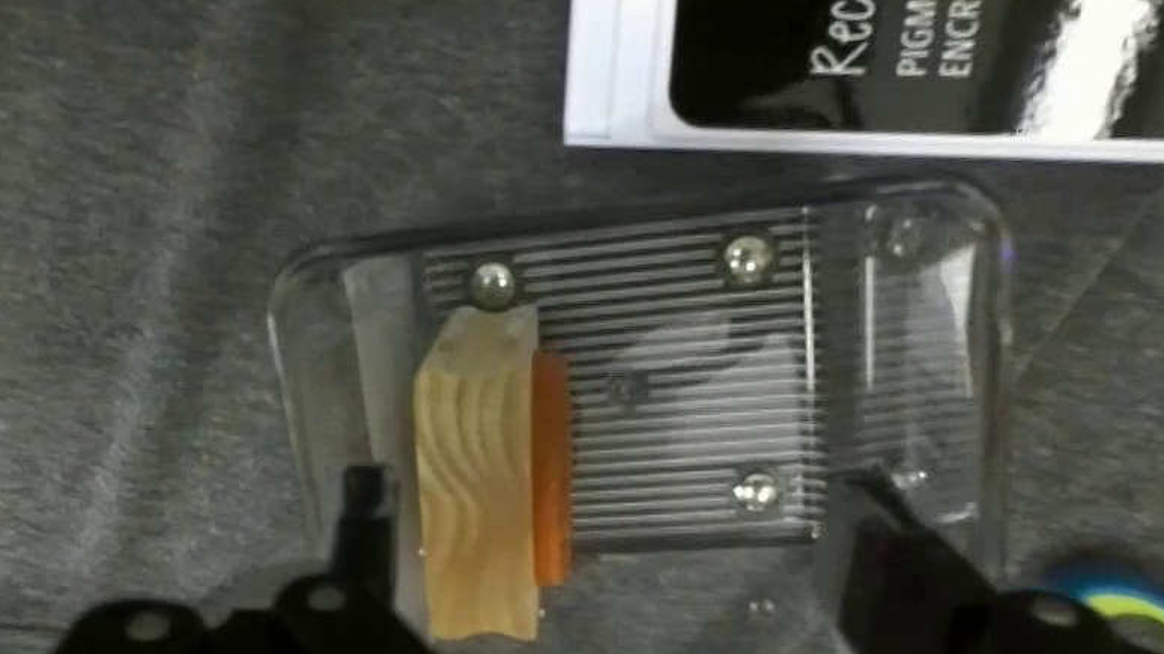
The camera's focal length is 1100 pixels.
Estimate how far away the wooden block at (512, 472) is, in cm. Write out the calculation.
Actual span: about 2.8 cm
Opposite edges: (417, 477), (571, 469)
Apparent span = sqrt((571 - 417)^2 + (477 - 469)^2) = 154 px
Distance = focal length * actual span / apparent span = 1100 * 2.8 / 154 = 20.0 cm
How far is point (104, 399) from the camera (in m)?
0.26
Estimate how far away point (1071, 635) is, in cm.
11.7
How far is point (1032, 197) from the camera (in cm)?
21.5
